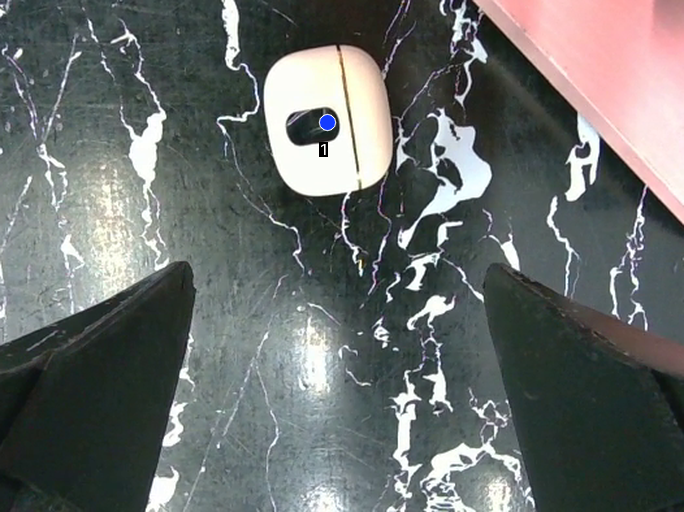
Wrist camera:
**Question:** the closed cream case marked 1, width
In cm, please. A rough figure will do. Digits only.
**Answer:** 4

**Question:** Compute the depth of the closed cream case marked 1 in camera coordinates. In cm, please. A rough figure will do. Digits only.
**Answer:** 18

